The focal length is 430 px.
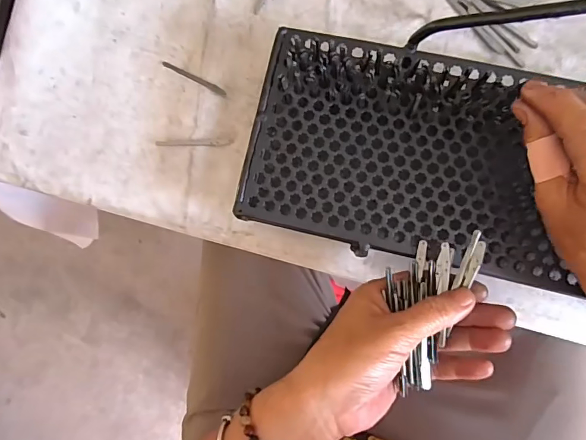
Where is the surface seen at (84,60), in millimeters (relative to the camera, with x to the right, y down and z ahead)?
(-195, -149, 399)

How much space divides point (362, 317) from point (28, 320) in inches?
40.95

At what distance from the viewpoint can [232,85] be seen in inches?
14.84

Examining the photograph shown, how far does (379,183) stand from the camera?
30.0cm

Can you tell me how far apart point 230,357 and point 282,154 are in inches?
9.10

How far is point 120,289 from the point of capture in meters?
1.027

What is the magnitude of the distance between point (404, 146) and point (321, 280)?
22.1 cm

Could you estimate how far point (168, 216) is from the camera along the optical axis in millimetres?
379

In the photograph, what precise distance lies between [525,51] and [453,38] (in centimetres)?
5.9

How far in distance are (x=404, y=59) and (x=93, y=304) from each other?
97.0 cm

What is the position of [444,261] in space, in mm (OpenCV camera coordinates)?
(101, 27, 283)

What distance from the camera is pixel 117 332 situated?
1.023 meters

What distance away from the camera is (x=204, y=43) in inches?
15.08

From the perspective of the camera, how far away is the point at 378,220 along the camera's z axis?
29.7 cm

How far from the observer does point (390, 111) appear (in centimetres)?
30.5

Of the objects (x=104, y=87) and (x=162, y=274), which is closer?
(x=104, y=87)

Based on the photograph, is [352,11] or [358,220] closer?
[358,220]

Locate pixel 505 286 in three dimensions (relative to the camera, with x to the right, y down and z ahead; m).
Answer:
(0.173, 0.055, 0.347)

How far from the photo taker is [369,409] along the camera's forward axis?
258 millimetres

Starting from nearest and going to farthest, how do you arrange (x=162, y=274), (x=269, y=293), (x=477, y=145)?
(x=477, y=145) → (x=269, y=293) → (x=162, y=274)

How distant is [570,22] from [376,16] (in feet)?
0.523

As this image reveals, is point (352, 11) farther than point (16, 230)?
No

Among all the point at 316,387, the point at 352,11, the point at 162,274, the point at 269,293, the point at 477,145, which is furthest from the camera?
the point at 162,274
